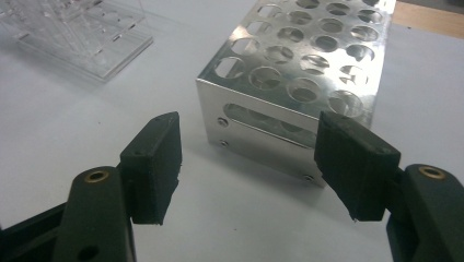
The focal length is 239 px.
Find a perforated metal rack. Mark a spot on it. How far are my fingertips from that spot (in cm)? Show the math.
Where the fingertips would meet: at (250, 145), depth ≈ 11.2 cm
Perforated metal rack: at (294, 70), depth ≈ 14.7 cm
Ahead = object depth - fingertip depth = 14.7 - 11.2 = 3.5 cm
Right of the fingertips ≈ 3.0 cm
Down from the fingertips ≈ -4.4 cm
Total distance = sqrt(ahead^2 + right^2 + down^2) = sqrt(3.5^2 + 3.0^2 + (-4.4)^2) = 6.4 cm
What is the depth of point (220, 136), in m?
0.19
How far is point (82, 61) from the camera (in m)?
0.25
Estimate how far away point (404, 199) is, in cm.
6.5
